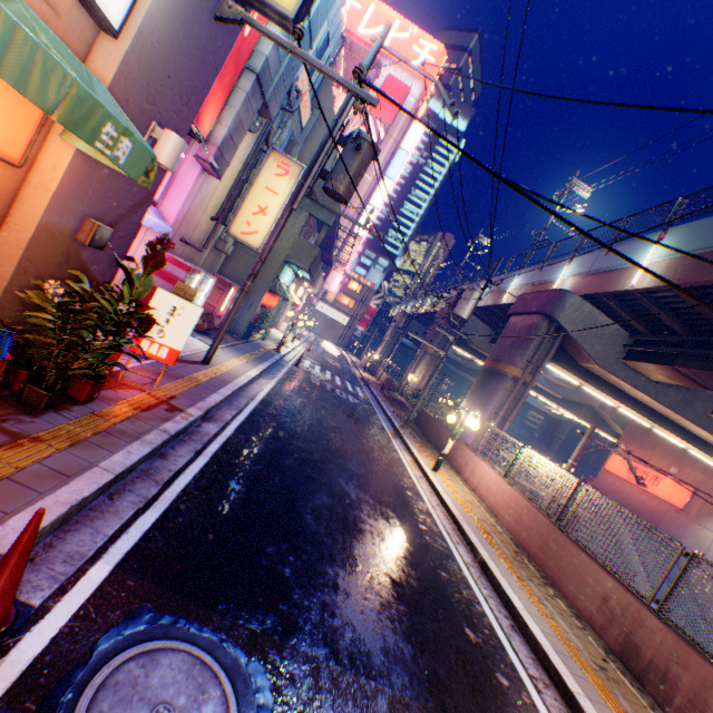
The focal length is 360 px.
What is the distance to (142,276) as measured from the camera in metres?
5.43

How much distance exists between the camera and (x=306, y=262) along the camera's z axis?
16.6m

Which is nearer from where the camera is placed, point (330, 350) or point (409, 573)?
point (409, 573)

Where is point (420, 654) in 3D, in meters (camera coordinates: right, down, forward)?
(0.73, 3.42, 4.09)

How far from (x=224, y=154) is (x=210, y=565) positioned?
31.0ft

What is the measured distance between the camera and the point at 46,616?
2521mm

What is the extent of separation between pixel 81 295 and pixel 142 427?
193cm

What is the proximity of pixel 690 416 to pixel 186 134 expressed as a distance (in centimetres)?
2305

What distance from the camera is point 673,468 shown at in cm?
2456

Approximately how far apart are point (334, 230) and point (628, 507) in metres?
28.8

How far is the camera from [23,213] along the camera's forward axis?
12.1 feet

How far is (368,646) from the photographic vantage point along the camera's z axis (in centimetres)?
379

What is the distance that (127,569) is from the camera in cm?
317

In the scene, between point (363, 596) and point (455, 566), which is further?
point (455, 566)

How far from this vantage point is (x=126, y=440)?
4559 millimetres

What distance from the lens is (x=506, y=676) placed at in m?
4.51

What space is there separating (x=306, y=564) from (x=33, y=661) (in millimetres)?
2745

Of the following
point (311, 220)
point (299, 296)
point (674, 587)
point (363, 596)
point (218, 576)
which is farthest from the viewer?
point (299, 296)

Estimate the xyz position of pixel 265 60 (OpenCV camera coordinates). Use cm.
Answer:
(-223, -727, 877)

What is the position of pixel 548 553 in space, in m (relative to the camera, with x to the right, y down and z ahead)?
(4.43, 4.53, 8.22)

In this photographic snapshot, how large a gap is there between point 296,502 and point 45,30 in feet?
19.6

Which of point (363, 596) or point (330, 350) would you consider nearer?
point (363, 596)

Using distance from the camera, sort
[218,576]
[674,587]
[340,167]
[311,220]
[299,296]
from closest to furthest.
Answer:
[218,576], [674,587], [340,167], [311,220], [299,296]
